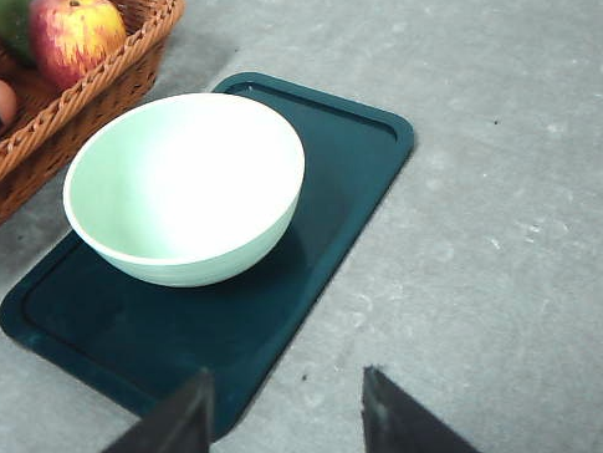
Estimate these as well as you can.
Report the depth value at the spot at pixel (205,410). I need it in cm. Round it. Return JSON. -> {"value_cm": 11}
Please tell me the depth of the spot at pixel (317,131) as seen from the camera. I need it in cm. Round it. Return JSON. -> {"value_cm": 42}
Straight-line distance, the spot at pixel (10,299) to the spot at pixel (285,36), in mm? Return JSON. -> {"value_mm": 313}
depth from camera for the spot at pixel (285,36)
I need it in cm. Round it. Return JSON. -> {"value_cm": 50}
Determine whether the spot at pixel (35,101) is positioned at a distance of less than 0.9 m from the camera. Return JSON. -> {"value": true}
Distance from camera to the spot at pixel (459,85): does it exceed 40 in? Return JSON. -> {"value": false}
